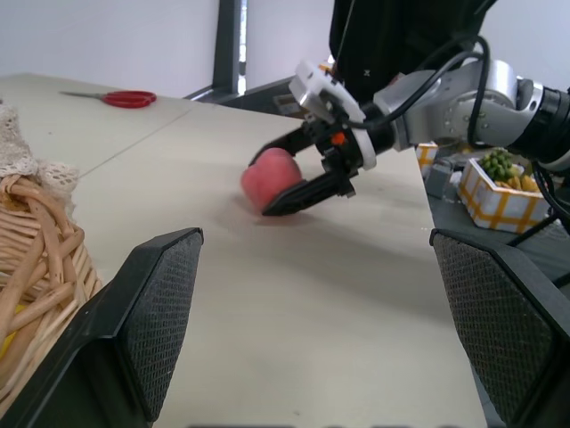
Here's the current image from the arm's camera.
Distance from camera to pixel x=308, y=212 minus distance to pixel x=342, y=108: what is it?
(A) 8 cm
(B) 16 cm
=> A
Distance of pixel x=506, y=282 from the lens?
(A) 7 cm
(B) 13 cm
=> A
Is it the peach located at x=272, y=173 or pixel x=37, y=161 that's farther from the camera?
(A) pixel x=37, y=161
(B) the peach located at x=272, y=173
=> B
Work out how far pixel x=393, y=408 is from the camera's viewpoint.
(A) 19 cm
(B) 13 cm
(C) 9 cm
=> A
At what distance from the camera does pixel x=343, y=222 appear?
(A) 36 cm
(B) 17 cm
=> A
